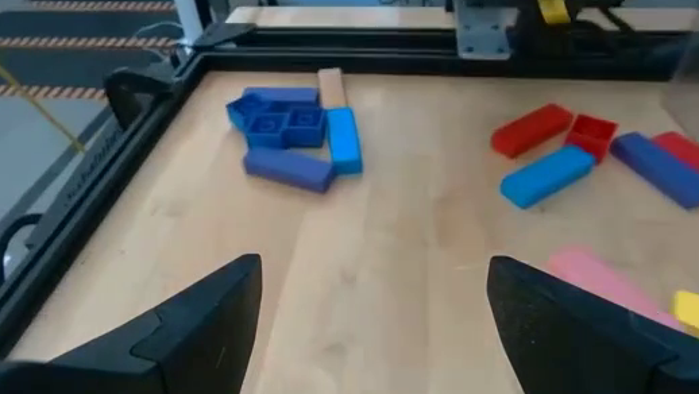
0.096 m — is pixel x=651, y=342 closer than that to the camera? Yes.
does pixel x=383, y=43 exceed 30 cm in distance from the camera Yes.
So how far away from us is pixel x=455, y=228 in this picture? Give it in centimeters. About 31.7 cm.
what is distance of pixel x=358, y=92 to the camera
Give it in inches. About 17.7 in.
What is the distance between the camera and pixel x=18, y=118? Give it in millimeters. About 1966 mm.
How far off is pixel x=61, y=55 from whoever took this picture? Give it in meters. About 2.378 m.
